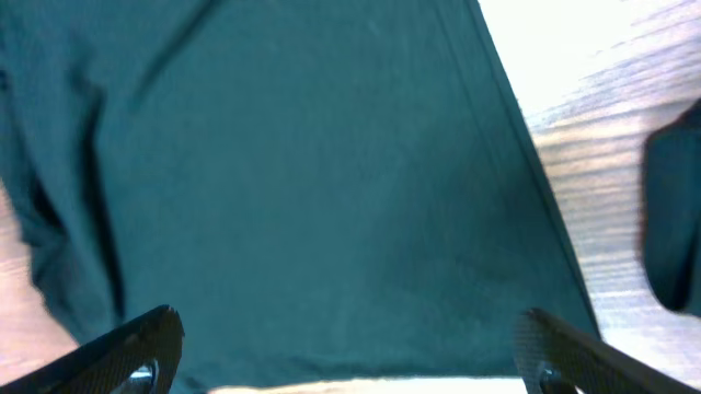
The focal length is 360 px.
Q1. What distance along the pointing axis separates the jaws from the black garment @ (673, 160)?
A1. 96 mm

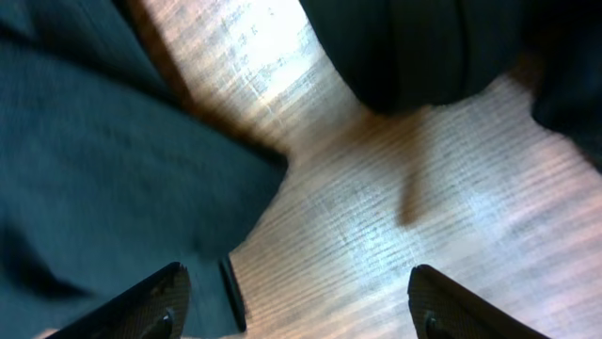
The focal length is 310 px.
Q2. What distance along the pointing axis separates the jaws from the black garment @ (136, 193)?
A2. 37 mm

